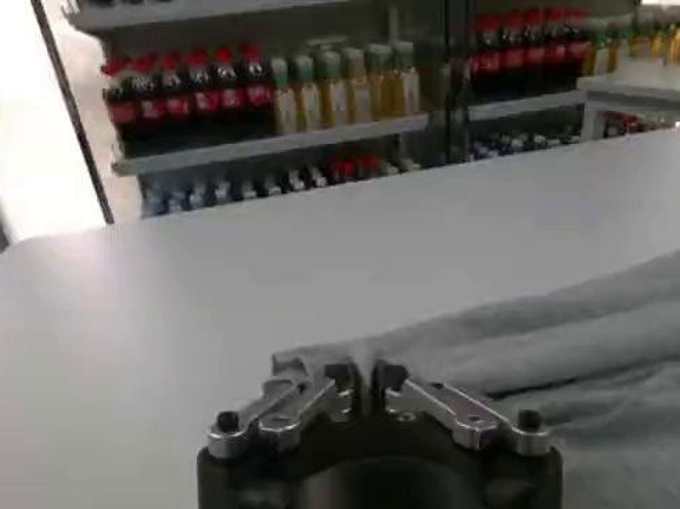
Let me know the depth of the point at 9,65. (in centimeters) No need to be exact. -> 164 cm
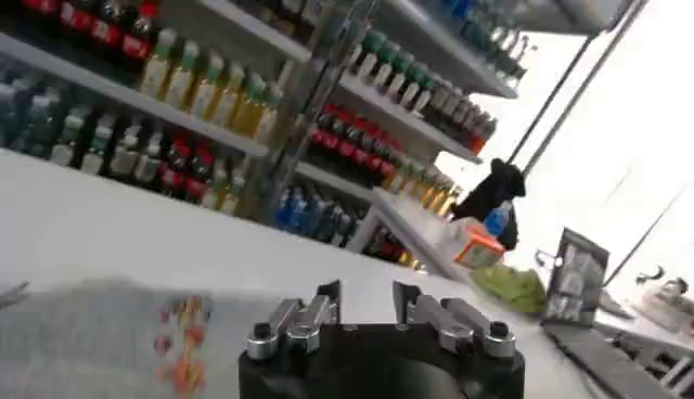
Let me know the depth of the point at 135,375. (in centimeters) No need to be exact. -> 24 cm
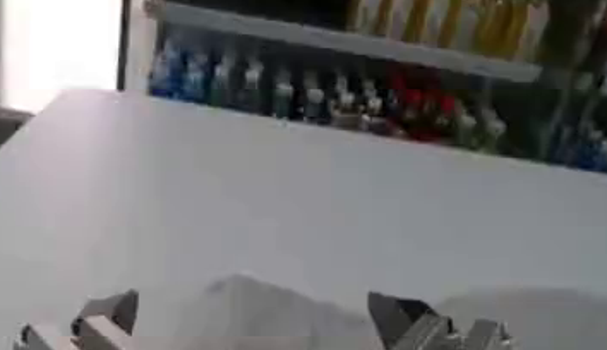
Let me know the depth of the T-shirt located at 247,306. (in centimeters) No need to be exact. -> 31 cm
